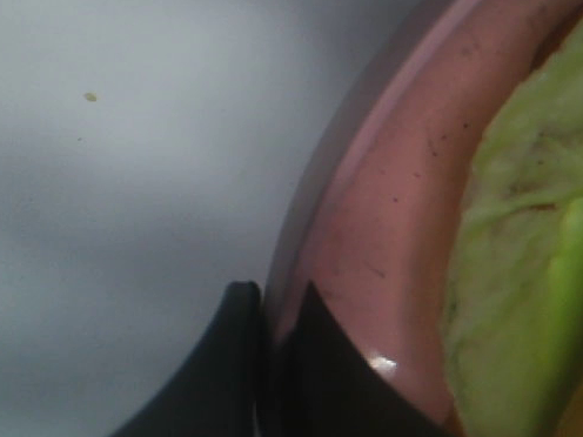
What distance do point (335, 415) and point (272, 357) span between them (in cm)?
2.8

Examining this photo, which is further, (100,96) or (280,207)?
(280,207)

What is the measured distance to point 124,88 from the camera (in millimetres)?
204

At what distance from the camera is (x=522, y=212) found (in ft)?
0.390

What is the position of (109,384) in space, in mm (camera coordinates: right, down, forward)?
(-73, 66, 240)

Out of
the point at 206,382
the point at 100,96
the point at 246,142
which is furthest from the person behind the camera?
the point at 246,142

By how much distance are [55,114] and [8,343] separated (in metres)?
0.087

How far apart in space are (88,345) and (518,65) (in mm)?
185

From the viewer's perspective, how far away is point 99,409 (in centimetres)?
24.2

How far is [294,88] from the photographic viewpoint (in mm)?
227

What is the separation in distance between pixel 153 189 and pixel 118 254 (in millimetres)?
28

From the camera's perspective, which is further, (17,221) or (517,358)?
(17,221)

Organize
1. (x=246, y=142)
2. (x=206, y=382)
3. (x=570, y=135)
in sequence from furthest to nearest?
(x=246, y=142)
(x=570, y=135)
(x=206, y=382)

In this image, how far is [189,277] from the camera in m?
0.237

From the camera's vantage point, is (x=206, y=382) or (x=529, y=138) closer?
(x=206, y=382)

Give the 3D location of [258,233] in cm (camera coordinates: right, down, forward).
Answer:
(-1.4, 0.6, 24.2)

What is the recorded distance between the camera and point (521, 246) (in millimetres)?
118

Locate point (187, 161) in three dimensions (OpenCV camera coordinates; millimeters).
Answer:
(-40, -22, 220)

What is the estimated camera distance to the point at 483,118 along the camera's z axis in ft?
0.405

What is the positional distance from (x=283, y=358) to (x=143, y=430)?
3.1 cm

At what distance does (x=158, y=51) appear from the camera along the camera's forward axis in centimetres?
20.4

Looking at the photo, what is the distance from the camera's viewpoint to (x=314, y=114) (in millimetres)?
234

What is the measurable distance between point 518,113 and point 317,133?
4.83 inches
